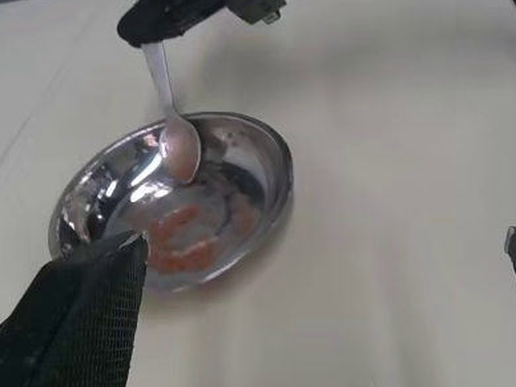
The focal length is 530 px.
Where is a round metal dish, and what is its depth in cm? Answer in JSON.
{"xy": [201, 226], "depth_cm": 29.6}
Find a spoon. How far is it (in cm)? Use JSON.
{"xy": [181, 149], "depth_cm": 33.3}
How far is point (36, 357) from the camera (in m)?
0.061
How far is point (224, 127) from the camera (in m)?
0.327
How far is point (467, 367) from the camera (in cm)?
21.1
